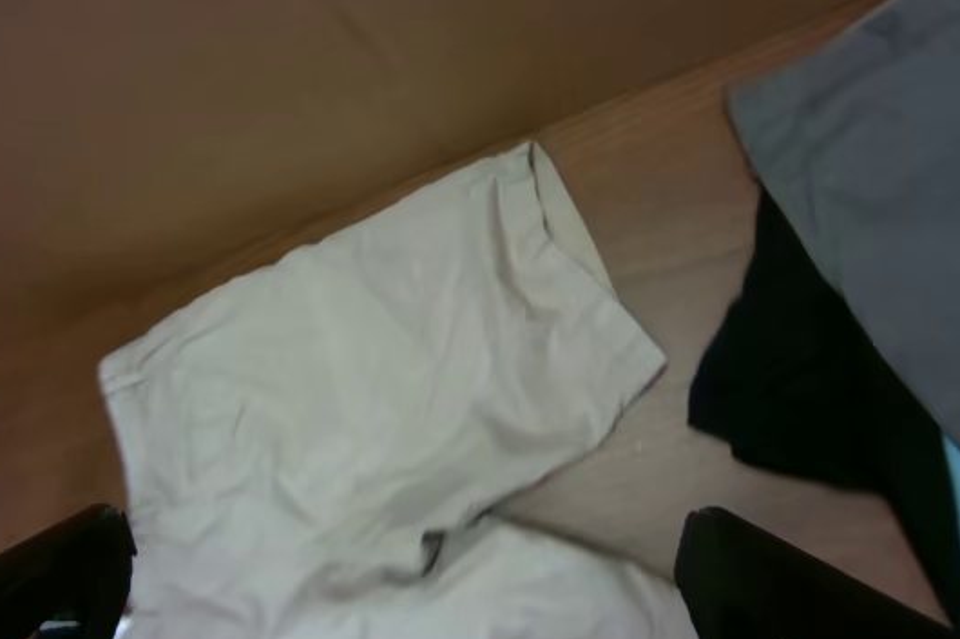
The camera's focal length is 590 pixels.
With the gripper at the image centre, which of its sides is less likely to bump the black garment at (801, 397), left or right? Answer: Left.
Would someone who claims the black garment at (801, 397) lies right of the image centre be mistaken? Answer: No.
